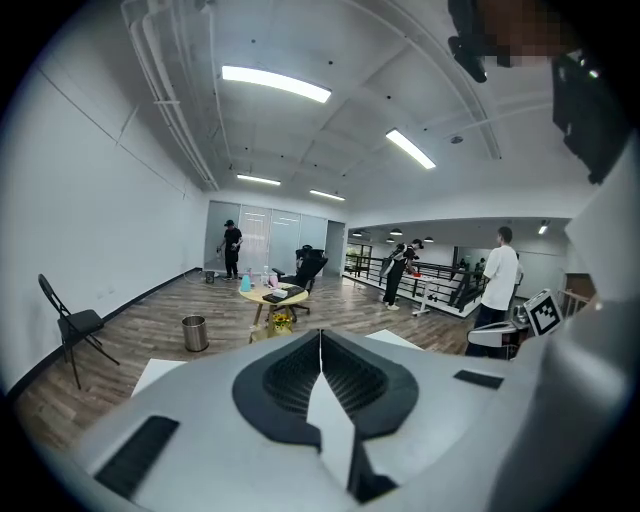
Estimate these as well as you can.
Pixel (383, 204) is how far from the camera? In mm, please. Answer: around 4464 mm
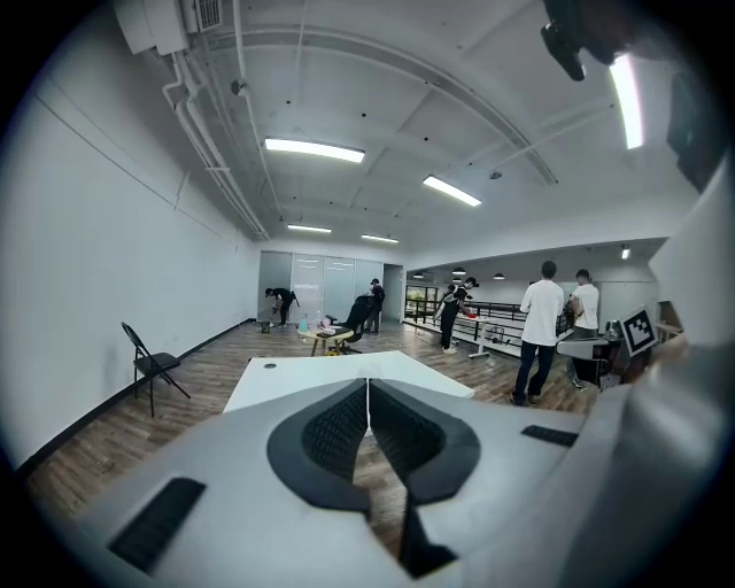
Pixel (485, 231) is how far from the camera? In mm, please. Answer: around 3453 mm
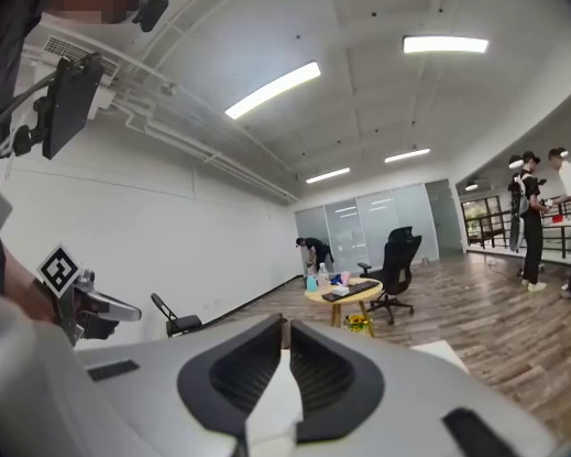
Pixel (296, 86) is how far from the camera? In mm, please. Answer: around 2354 mm
